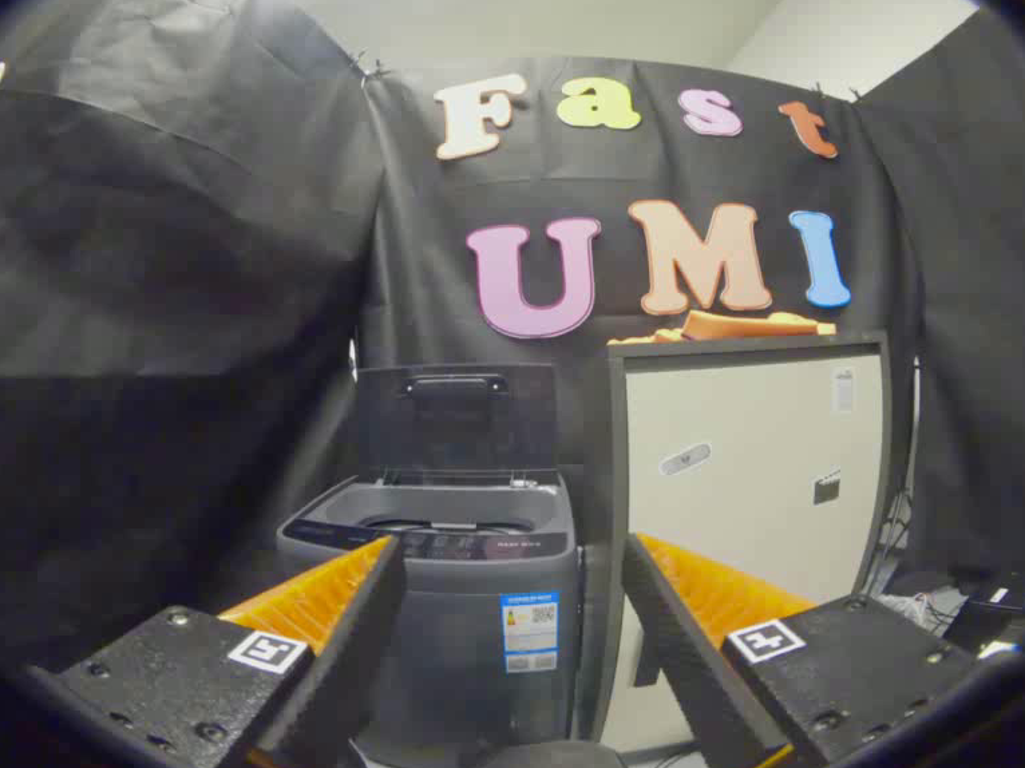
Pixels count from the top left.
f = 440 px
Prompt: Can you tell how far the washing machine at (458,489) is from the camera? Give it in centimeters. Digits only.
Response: 69.1

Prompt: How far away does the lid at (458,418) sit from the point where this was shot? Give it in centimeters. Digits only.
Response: 72.2

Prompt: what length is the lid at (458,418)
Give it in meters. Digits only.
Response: 0.337

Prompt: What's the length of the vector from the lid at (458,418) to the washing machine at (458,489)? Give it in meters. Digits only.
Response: 0.136

